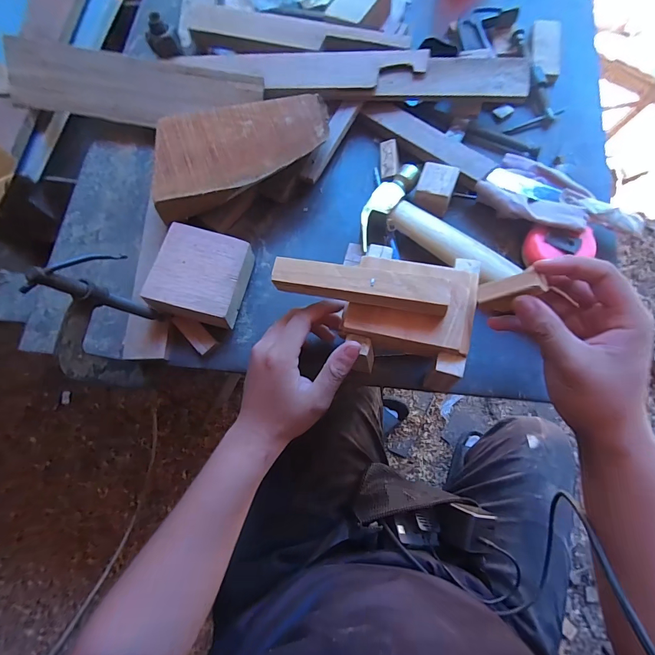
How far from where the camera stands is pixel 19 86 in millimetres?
482

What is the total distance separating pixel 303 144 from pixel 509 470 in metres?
0.54

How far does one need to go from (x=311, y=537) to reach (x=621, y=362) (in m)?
0.38

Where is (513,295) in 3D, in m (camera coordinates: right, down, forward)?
(0.140, -0.023, 0.271)

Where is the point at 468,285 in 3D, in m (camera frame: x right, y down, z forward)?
(0.118, -0.034, 0.304)

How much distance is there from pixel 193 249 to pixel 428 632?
1.328 ft

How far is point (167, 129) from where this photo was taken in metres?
0.42

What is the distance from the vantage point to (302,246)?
428 mm

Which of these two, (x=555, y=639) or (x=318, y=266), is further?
(x=555, y=639)

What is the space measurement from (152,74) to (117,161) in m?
0.11

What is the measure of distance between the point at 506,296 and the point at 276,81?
14.71 inches

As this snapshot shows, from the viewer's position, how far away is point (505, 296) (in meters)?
0.28

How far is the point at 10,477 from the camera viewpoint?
95.3 cm

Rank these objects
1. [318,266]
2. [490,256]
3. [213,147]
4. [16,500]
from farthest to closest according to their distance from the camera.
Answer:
1. [16,500]
2. [213,147]
3. [490,256]
4. [318,266]

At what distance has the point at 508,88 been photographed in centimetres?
41.9

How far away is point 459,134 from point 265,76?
238 millimetres

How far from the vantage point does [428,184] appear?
0.40 m

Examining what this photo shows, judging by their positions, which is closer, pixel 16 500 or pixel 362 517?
pixel 362 517

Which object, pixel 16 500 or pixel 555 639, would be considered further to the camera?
pixel 16 500

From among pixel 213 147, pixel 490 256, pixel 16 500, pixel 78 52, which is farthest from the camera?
pixel 16 500

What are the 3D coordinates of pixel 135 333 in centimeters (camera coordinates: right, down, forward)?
(-20.6, 0.8, 39.9)

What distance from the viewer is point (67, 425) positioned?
100.2cm

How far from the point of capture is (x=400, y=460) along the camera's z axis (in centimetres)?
101.6
